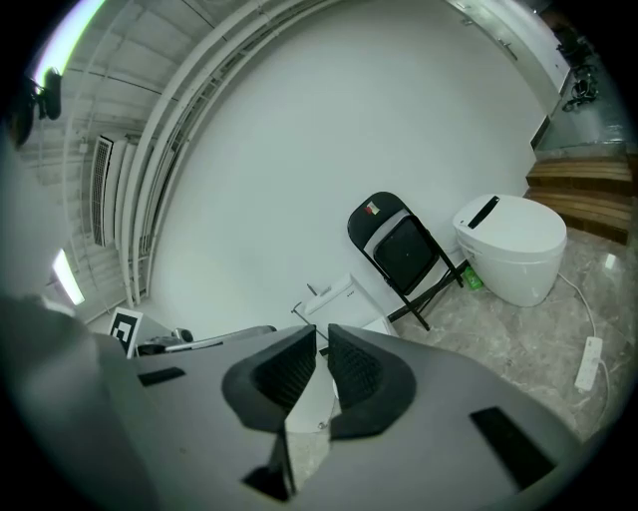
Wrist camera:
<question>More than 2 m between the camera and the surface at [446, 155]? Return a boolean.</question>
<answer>False</answer>
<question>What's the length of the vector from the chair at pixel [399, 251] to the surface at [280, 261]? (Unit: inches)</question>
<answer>Approximately 35.8 in</answer>
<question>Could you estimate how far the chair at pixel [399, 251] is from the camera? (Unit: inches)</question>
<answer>Approximately 36.6 in</answer>
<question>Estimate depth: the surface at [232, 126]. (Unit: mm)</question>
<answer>Approximately 977 mm</answer>
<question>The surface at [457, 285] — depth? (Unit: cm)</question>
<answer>Approximately 97.8 cm</answer>
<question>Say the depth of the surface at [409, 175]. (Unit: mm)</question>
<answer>Approximately 894 mm</answer>
